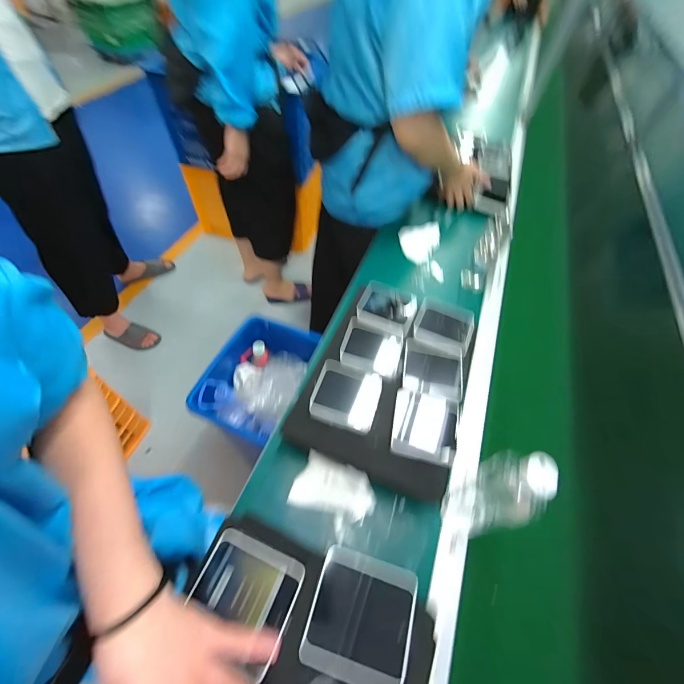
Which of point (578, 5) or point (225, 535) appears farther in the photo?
point (578, 5)

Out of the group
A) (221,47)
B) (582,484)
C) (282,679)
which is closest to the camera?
(282,679)

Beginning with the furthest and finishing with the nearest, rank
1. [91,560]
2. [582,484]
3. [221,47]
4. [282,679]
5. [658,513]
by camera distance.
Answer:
[582,484]
[658,513]
[221,47]
[282,679]
[91,560]

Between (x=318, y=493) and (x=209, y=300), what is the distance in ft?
5.045

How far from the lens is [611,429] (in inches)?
43.97

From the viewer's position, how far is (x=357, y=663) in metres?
0.302

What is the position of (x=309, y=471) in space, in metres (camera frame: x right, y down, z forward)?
(-0.051, 0.206, 0.521)

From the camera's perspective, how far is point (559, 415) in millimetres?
1148

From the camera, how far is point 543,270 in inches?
42.61

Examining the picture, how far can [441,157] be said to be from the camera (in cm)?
78.0

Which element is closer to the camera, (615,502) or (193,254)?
(615,502)

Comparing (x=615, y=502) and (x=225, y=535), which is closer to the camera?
(x=225, y=535)

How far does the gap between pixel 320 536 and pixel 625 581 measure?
1.021 meters

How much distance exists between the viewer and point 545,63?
1.436 m

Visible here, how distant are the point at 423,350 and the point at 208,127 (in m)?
1.040

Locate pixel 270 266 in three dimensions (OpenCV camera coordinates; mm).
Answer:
(-404, -424, 1849)

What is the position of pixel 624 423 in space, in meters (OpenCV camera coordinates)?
(0.945, 0.274, 1.097)

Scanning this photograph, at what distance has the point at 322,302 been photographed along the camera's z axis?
43.53 inches

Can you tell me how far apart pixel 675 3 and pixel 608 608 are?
1848 millimetres

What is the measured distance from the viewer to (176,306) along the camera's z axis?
1.764 metres

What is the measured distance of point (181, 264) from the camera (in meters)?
1.868

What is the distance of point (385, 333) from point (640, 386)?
107.0 centimetres

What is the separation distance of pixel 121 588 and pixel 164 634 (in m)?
0.049
